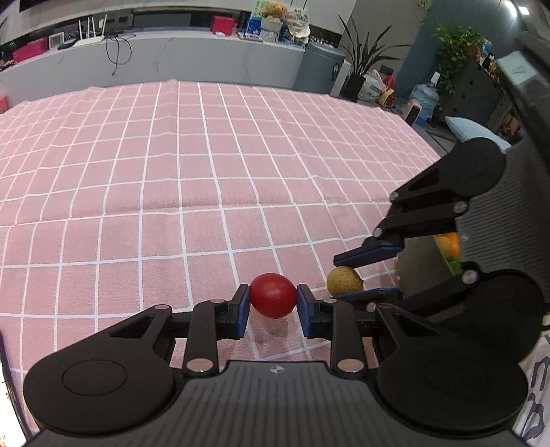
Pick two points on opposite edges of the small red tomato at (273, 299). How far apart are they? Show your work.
True span ≈ 2.9 cm
Edge pixels: (273, 273), (273, 318)
Apparent span = 318 - 273 = 45 px
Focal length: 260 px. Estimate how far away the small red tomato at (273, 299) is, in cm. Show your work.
Distance = focal length · true span / apparent span = 260 · 2.9 / 45 = 16.8 cm
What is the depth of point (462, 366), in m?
0.05
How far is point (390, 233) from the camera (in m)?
0.16
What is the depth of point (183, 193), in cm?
24.3
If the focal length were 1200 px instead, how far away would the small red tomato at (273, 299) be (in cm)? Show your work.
Distance = focal length · true span / apparent span = 1200 · 2.9 / 45 = 77.3 cm
